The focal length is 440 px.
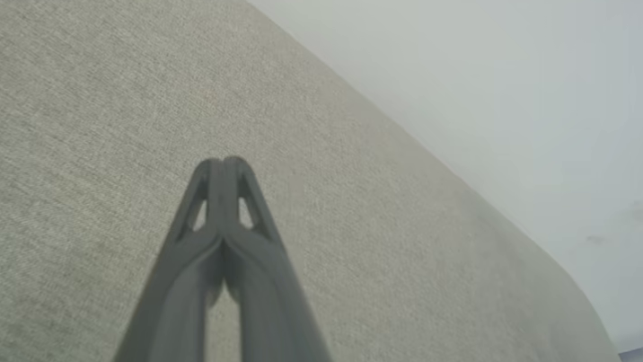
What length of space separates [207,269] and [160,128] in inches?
6.60

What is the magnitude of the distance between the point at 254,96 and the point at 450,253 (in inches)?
8.50

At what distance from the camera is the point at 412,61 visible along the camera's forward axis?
65.0 centimetres

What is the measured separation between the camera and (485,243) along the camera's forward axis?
48.0cm

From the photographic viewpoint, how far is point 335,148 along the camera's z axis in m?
0.352

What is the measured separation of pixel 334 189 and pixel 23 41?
211 millimetres

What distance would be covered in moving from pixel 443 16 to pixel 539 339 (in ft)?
1.298

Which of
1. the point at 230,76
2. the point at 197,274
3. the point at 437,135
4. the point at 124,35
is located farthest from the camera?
the point at 437,135

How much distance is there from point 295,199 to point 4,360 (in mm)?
175

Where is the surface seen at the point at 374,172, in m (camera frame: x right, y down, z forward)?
(0.042, -0.008, 0.377)

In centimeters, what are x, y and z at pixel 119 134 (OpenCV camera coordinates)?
(-9.7, -2.2, 20.0)

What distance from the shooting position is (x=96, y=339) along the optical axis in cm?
15.4

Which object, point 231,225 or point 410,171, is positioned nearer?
point 231,225

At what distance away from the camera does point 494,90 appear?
27.09 inches

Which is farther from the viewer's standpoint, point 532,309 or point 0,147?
point 532,309

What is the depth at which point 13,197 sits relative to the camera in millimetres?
150

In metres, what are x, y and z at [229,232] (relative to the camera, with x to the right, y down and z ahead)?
(-0.017, 0.009, 0.079)

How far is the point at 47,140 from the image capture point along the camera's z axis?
17.0 cm

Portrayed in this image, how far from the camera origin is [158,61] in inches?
9.77

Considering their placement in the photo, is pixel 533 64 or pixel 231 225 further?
pixel 533 64

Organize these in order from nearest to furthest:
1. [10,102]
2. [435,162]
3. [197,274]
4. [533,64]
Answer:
[197,274], [10,102], [435,162], [533,64]

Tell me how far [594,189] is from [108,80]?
0.852 meters

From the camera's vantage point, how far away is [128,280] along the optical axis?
0.173 meters
